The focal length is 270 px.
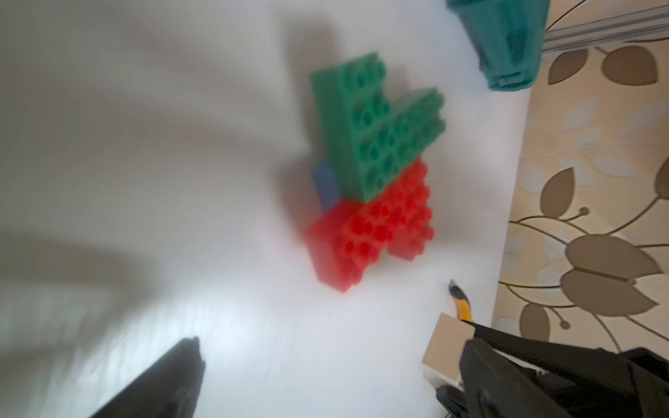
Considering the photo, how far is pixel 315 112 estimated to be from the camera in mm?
155

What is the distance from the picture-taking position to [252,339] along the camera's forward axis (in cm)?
14.8

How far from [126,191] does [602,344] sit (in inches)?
31.44

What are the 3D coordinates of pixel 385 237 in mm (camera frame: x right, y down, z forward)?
(29, 15, 154)

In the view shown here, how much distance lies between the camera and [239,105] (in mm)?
122

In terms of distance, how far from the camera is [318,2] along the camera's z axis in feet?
0.472

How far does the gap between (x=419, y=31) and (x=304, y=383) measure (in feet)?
0.884

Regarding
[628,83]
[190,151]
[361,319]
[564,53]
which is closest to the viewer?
[190,151]

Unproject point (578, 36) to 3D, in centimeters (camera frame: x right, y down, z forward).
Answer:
(52.9, -35.2, 57.6)

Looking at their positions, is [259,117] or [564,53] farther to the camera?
[564,53]

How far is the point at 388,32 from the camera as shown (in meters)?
0.193

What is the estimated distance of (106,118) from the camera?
9.0 cm

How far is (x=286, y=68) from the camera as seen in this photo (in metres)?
0.136

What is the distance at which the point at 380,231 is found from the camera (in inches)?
6.04

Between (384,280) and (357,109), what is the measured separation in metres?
0.158

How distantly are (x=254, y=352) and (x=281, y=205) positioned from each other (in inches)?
3.03

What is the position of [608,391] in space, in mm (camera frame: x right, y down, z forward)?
(137, 85, 138)

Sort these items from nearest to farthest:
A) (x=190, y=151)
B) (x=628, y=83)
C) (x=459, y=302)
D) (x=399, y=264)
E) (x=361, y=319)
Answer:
(x=190, y=151), (x=361, y=319), (x=399, y=264), (x=459, y=302), (x=628, y=83)

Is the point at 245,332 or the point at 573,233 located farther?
the point at 573,233

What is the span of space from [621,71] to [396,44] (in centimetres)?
66.1

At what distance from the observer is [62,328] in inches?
3.58

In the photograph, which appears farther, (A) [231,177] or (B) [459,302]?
(B) [459,302]

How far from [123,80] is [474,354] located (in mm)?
146
